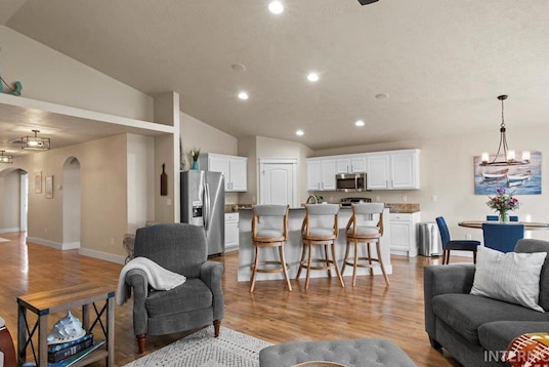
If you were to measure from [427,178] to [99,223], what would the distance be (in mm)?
6614

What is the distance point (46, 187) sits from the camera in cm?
826

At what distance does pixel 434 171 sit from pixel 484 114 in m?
1.55

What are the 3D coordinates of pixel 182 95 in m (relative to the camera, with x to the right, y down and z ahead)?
(-1.66, -1.59, 6.17)

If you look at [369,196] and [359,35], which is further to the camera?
[369,196]

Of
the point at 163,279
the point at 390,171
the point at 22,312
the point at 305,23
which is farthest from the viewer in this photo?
the point at 390,171

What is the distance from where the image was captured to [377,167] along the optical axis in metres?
7.18

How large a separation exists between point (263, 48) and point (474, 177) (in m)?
4.64

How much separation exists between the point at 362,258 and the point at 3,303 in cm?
442

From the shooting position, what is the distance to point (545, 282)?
2.16m

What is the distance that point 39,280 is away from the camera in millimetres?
4943

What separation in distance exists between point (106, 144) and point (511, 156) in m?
6.77

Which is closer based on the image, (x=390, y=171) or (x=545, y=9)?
(x=545, y=9)

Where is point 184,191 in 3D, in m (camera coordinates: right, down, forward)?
(-1.62, 0.14, 6.08)

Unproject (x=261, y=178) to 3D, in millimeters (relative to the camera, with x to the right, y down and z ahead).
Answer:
(-293, -101, 7814)

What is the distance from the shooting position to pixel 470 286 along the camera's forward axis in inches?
99.2

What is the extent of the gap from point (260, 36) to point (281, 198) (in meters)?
4.29

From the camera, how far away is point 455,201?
647 centimetres

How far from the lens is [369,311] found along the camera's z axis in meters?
3.40

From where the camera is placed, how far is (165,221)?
6051 millimetres

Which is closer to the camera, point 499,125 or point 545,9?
point 545,9

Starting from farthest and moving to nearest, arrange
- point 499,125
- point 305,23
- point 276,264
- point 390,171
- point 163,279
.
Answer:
point 390,171
point 499,125
point 276,264
point 305,23
point 163,279

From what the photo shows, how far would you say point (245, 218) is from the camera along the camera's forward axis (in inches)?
185
